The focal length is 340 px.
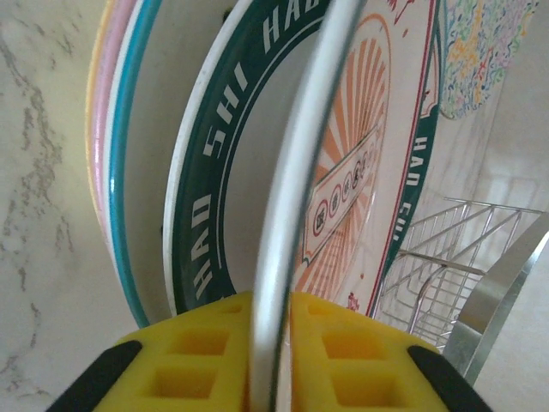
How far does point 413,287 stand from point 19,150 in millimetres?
488

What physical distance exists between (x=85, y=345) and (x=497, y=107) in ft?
1.746

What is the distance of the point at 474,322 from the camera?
0.182 metres

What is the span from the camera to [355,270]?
17.6cm

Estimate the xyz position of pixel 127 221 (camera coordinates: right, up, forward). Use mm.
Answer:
(-31, -4, 72)

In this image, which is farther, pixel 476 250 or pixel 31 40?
pixel 476 250

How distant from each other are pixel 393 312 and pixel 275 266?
17.73 inches

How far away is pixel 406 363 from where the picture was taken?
5.8cm

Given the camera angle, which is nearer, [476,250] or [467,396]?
[467,396]

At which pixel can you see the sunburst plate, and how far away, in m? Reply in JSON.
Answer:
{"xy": [360, 172], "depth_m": 0.156}

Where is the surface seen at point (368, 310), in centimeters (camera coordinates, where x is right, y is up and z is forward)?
(5.4, -6.0, 18.9)

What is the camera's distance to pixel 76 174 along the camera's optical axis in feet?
0.378

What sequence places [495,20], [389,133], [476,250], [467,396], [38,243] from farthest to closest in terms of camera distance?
1. [476,250]
2. [495,20]
3. [389,133]
4. [38,243]
5. [467,396]

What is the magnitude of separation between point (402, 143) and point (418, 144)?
0.018 meters

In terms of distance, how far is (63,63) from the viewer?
0.101 meters

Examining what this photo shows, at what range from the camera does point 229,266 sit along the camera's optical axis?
0.107m

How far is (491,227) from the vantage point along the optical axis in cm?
54.6

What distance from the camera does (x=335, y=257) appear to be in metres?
0.158
